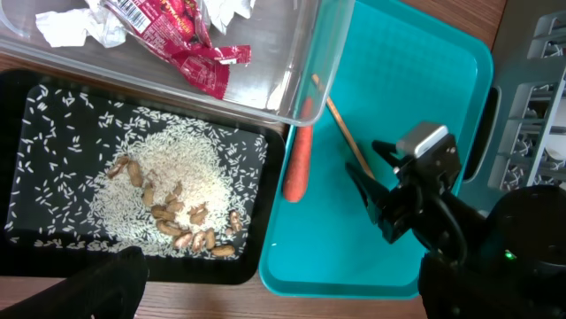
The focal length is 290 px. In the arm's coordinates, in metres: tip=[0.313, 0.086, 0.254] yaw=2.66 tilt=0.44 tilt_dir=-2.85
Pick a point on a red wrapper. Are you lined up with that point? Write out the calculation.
Red wrapper: at (165, 22)
Where the gripper would land: (212, 157)
Offset right in the picture ≈ -0.043 m
Offset up in the picture ≈ 0.133 m
Picture right, in the arm's axes = (cos(yaw), sin(yaw)) = (cos(2.66), sin(2.66)) = (-0.886, 0.463)
Picture up, in the arm's axes = (-sin(yaw), cos(yaw)) = (-0.463, -0.886)
Move = offset right × picture right + offset up × picture up = -0.043 × (-0.886, 0.463) + 0.133 × (-0.463, -0.886) = (-0.023, -0.138) m
New position = tip + move = (0.313, 0.086) + (-0.023, -0.138) = (0.290, -0.052) m
Length of the move = √((-0.023)² + (-0.138)²) = 0.140 m
Lined up (within 0.02 m)? 0.140 ≥ 0.02, so no
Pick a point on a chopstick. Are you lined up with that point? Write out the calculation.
Chopstick: at (360, 159)
Where the gripper would land: (212, 157)
Offset right in the picture ≈ 0.200 m
Offset up in the picture ≈ -0.011 m
Picture right, in the arm's axes = (cos(yaw), sin(yaw)) = (cos(2.66), sin(2.66)) = (-0.886, 0.463)
Picture up, in the arm's axes = (-sin(yaw), cos(yaw)) = (-0.463, -0.886)
Move = offset right × picture right + offset up × picture up = 0.200 × (-0.886, 0.463) + (-0.011) × (-0.463, -0.886) = (-0.172, 0.102) m
New position = tip + move = (0.313, 0.086) + (-0.172, 0.102) = (0.141, 0.188) m
Length of the move = √((-0.172)² + 0.102²) = 0.200 m
Lined up (within 0.02 m)? 0.200 ≥ 0.02, so no
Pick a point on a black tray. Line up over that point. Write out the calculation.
Black tray: at (26, 261)
Where the gripper would land: (212, 157)
Offset right in the picture ≈ -0.187 m
Offset up in the picture ≈ -0.100 m
Picture right, in the arm's axes = (cos(yaw), sin(yaw)) = (cos(2.66), sin(2.66)) = (-0.886, 0.463)
Picture up, in the arm's axes = (-sin(yaw), cos(yaw)) = (-0.463, -0.886)
Move = offset right × picture right + offset up × picture up = -0.187 × (-0.886, 0.463) + (-0.100) × (-0.463, -0.886) = (0.212, 0.002) m
New position = tip + move = (0.313, 0.086) + (0.212, 0.002) = (0.525, 0.088) m
Length of the move = √(0.212² + 0.002²) = 0.212 m
Already lined up (within 0.02 m)? 0.212 ≥ 0.02, so no
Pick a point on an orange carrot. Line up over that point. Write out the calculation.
Orange carrot: at (295, 182)
Where the gripper would land: (212, 157)
Offset right in the picture ≈ 0.097 m
Offset up in the picture ≈ -0.032 m
Picture right, in the arm's axes = (cos(yaw), sin(yaw)) = (cos(2.66), sin(2.66)) = (-0.886, 0.463)
Picture up, in the arm's axes = (-sin(yaw), cos(yaw)) = (-0.463, -0.886)
Move = offset right × picture right + offset up × picture up = 0.097 × (-0.886, 0.463) + (-0.032) × (-0.463, -0.886) = (-0.071, 0.073) m
New position = tip + move = (0.313, 0.086) + (-0.071, 0.073) = (0.242, 0.159) m
Length of the move = √((-0.071)² + 0.073²) = 0.102 m
Already lined up (within 0.02 m)? 0.102 ≥ 0.02, so no
